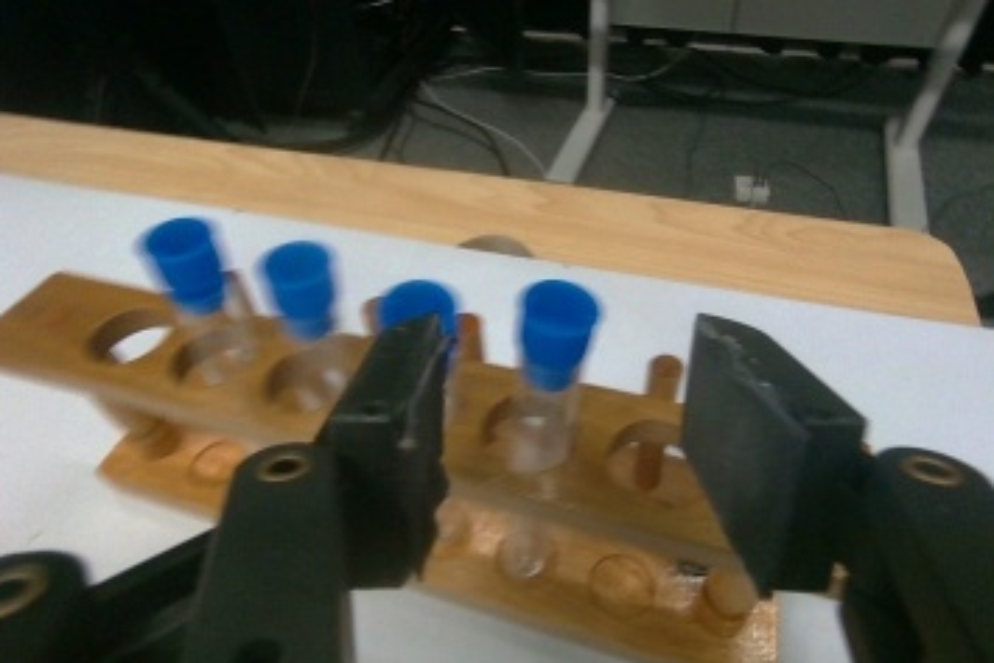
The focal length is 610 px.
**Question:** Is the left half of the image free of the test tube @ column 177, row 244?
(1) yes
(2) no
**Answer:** 2

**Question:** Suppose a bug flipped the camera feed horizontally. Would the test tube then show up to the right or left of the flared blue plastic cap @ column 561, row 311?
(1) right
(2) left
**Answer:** 1

